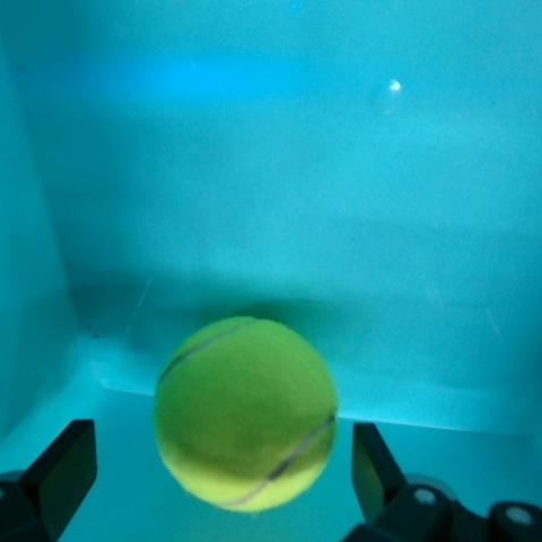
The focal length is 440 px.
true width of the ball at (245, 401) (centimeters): 6.2
